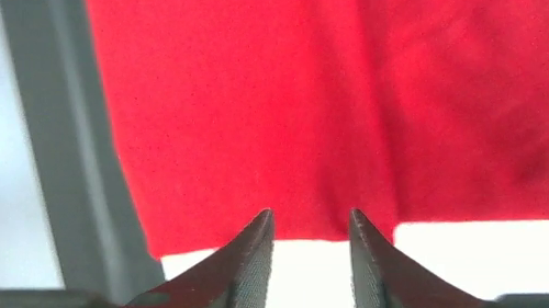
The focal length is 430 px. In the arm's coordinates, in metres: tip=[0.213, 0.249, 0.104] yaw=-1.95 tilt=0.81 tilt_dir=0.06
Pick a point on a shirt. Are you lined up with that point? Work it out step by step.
Shirt: pixel (347, 60)
Spot straight below the gripper: (375, 178)
Offset right in the image ≈ -0.017 m
Offset up in the image ≈ 0.060 m
Image right, in the arm's axes = (cos(yaw), sin(yaw)) = (cos(-1.95), sin(-1.95)) = (-0.370, -0.929)
Image up, in the arm's axes = (-sin(yaw), cos(yaw)) = (0.929, -0.370)
Move = offset right × image right + offset up × image up = -0.017 × (-0.370, -0.929) + 0.060 × (0.929, -0.370) = (0.062, -0.006) m
Target = tip + move = (0.213, 0.249) + (0.062, -0.006) = (0.275, 0.243) m
Distance to move = √(0.062² + (-0.006)²) = 0.062 m
Lined up (within 0.02 m)? 0.062 ≥ 0.02, so no
